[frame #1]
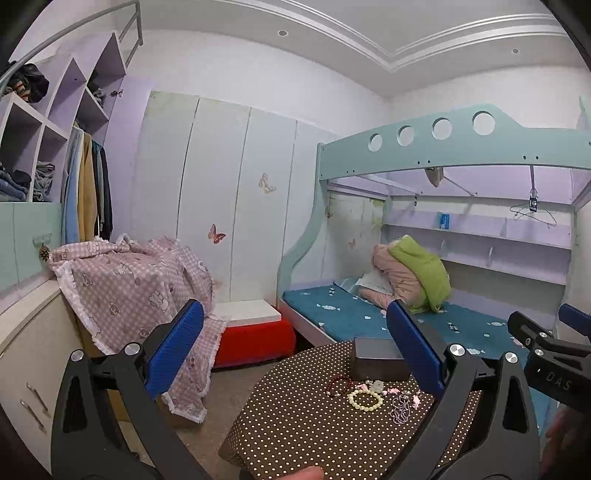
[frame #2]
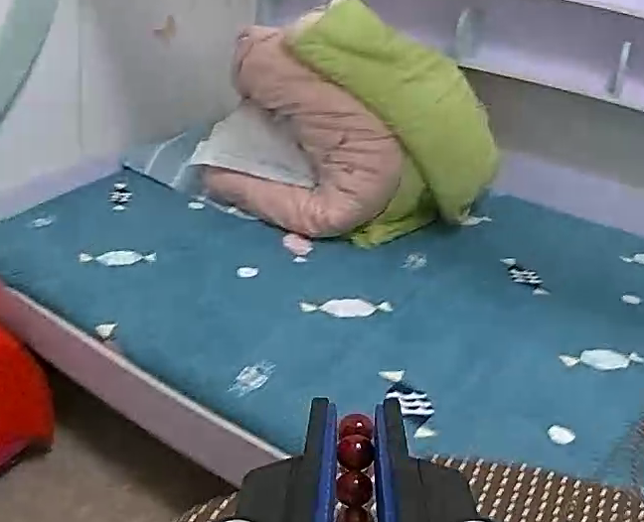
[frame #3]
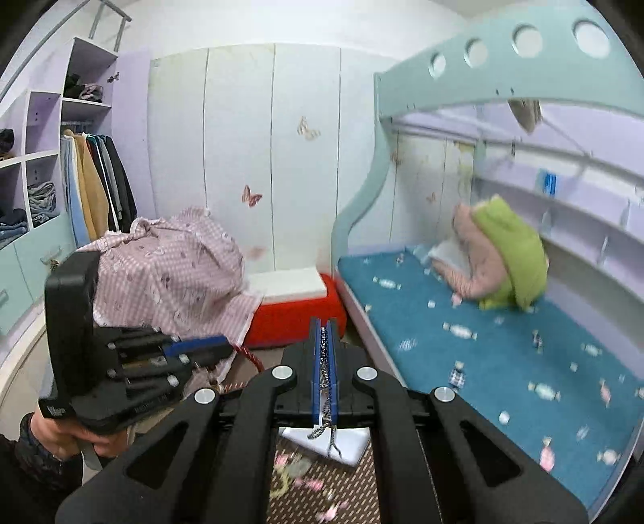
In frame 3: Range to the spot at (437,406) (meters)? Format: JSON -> {"estimate_m": 0.06}
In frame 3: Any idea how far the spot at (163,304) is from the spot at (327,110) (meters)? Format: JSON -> {"estimate_m": 1.30}
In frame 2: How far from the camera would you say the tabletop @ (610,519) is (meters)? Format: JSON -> {"estimate_m": 0.41}
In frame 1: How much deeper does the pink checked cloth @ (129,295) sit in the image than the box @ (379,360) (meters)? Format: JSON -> {"estimate_m": 0.20}
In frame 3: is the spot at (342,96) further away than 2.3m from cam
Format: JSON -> {"estimate": false}
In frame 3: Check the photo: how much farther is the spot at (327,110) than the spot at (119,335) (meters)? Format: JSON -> {"estimate_m": 1.10}
